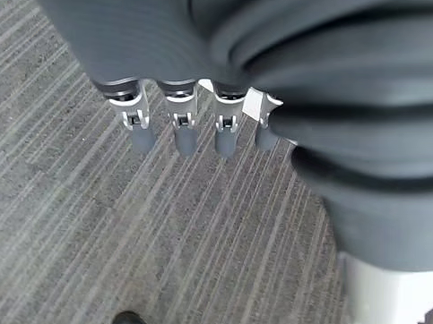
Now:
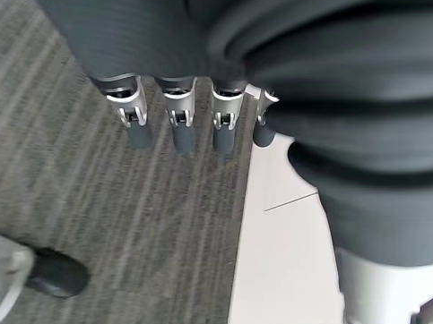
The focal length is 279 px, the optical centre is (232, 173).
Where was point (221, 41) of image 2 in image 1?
on the gripper
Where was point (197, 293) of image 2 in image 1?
out of view
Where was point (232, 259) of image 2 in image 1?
out of view
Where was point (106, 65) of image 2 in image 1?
on the gripper
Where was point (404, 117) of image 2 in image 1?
on the gripper
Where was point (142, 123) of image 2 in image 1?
on the gripper
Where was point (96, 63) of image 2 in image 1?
on the gripper
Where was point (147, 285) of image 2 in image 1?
out of view
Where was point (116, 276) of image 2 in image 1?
out of view
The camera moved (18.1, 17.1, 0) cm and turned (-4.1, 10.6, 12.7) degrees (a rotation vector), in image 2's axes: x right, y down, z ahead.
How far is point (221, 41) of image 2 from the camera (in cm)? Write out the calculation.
In image 1: it moves with the camera, so can't triangulate
Depth by eye ≈ 6.5 cm
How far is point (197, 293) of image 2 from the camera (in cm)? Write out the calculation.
In image 1: out of view, so can't triangulate
Depth by eye ≈ 63.1 cm
